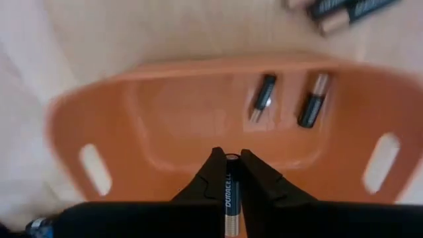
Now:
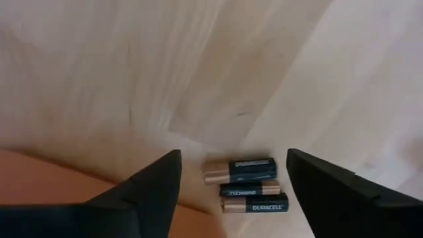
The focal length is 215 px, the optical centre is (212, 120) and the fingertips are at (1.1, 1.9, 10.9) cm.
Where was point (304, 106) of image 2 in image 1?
out of view
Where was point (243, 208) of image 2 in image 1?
[346, 20]
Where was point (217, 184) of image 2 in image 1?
[302, 7]
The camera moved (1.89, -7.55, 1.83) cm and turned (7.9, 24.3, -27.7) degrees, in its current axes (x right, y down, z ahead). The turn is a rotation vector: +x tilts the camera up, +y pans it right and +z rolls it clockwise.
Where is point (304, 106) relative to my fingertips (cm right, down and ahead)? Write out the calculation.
In image 1: out of view, so can't triangulate
Depth by eye ~ 13.1 cm
Right of the camera = (x - centre x) * depth / focal length = (304 - 212) * 13.1 / 215 = 5.6 cm
Down from the camera = (y - centre y) * depth / focal length = (106 - 120) * 13.1 / 215 = -0.9 cm
From the fingertips = (right, down, depth) - fingertips = (5.6, -0.9, 13.1) - (1.1, 1.9, 10.9) = (4.5, -2.8, 2.2) cm
Is that point where the fingertips would close? no
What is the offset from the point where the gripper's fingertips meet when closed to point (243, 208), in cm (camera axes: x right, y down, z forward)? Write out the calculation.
In image 1: (346, 20)
Lens distortion: small
Corrected for the turn = (346, 20) rotated by (-7.9, -24.3, 27.7) degrees = (259, 106)
Shift in y = 106 - 208 = -102 px
Pixels from centre = 106 - 120 = -14 px
Depth = (focal length * move down - pixels from centre * move ahead) / shift = (215 * (-7.55) - (-14) * 1.83) / (-102) = (-1623.25 - (-25.62)) / (-102) = -1597.63 / (-102) = 15.7 cm
Right of the camera = (x - centre x) * depth / focal length = (243 - 212) * 15.7 / 215 = 2.3 cm
Down from the camera = (y - centre y) * depth / focal length = (208 - 120) * 15.7 / 215 = 6.4 cm
From the fingertips = (right, down, depth) - fingertips = (2.3, 6.4, 15.7) - (1.1, 1.9, 10.9) = (1.2, 4.5, 4.8) cm
Is that point where the fingertips would close? no
